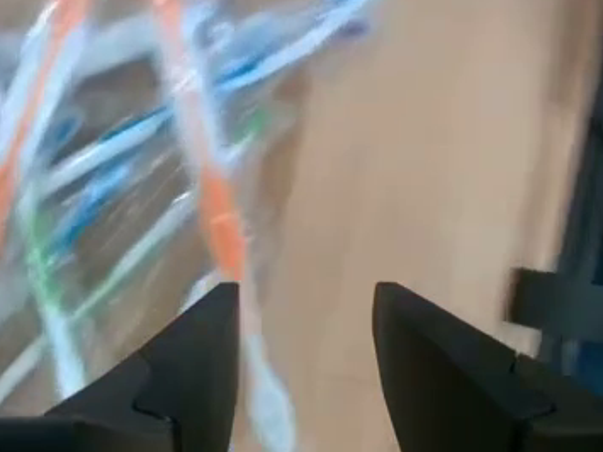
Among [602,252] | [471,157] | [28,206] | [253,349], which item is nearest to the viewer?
[28,206]

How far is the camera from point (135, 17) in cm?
19.3

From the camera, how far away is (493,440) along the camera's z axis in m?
0.07

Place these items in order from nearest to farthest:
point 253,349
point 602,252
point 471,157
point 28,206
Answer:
point 28,206
point 253,349
point 471,157
point 602,252

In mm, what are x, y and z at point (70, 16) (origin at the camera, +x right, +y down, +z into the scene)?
(-82, -75, 188)

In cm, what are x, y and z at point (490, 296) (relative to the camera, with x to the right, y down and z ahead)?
(8.2, 3.1, 24.9)

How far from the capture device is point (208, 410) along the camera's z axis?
0.07 m

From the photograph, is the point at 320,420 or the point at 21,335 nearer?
the point at 21,335

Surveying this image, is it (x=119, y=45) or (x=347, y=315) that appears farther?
(x=347, y=315)

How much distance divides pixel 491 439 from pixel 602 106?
9.62 inches

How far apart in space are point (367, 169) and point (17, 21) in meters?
0.14

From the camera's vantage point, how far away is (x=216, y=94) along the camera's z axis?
0.19m

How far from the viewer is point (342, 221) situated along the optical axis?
8.90 inches

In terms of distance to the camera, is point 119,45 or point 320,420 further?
point 320,420

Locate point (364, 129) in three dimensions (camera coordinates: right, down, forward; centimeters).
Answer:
(2.5, -4.0, 22.8)

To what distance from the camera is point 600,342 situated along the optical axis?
28.0 centimetres

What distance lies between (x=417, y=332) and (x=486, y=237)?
0.574 feet

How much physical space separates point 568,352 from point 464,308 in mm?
56

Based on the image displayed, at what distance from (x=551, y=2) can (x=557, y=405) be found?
24.2cm

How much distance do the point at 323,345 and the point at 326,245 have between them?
0.04 meters

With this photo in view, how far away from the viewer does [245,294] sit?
0.21 m

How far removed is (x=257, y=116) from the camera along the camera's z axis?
21.1cm

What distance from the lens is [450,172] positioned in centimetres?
24.1
